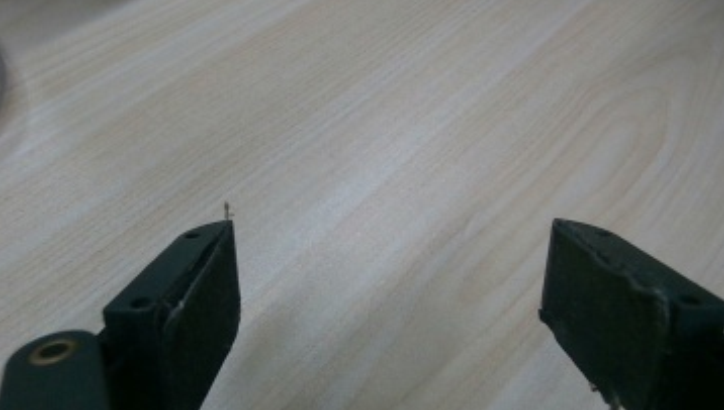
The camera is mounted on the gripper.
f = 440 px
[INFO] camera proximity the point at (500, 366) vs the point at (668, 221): point at (500, 366)
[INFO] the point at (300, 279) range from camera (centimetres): 12.8
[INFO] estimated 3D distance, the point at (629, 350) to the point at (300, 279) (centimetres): 8.6
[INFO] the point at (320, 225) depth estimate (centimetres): 13.7
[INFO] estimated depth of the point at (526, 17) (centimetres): 19.5
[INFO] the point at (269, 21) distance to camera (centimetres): 17.8
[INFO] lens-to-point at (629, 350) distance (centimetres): 6.3
